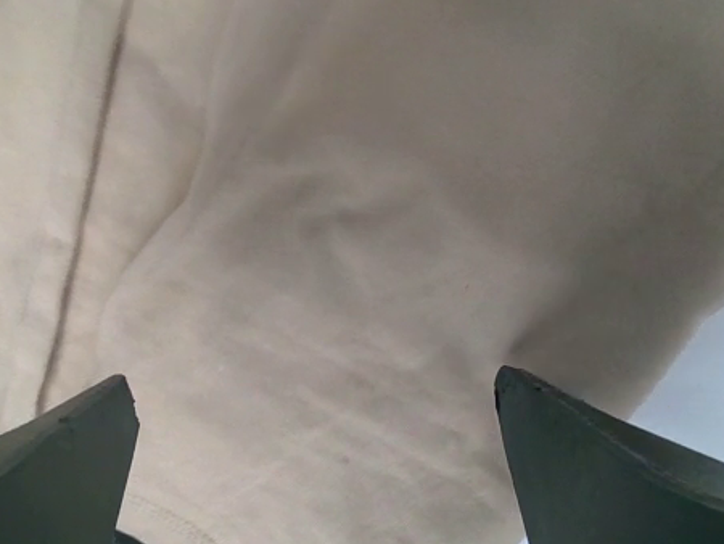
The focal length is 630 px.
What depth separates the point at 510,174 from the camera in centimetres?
14.2

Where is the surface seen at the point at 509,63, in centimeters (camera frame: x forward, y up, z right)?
(13.4, 4.3, 3.1)

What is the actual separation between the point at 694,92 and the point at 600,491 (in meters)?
0.081

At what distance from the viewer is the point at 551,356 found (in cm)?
15.4

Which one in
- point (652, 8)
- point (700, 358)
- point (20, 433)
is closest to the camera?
point (20, 433)

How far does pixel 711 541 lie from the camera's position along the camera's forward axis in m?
0.069

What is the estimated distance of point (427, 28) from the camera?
0.446 ft

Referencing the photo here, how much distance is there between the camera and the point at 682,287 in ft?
0.461

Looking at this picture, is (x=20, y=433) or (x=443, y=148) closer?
(x=20, y=433)

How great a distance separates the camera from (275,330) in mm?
171

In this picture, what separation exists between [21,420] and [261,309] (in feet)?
0.336

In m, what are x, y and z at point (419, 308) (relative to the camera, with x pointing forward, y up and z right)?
(0.159, -0.010, 0.014)

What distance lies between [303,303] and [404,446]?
5.1 centimetres

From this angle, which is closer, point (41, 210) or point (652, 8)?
point (652, 8)

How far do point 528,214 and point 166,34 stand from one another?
0.096 meters

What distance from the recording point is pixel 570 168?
13.8cm

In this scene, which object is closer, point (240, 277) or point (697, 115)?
point (697, 115)

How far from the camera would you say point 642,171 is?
13.5 cm

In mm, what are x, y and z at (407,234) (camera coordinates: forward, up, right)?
(153, 9, 11)

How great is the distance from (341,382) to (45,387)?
10.6 centimetres

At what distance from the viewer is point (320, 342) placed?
0.169 m

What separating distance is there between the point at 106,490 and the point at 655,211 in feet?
0.425

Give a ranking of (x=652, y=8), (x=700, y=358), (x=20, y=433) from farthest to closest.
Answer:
1. (x=700, y=358)
2. (x=652, y=8)
3. (x=20, y=433)
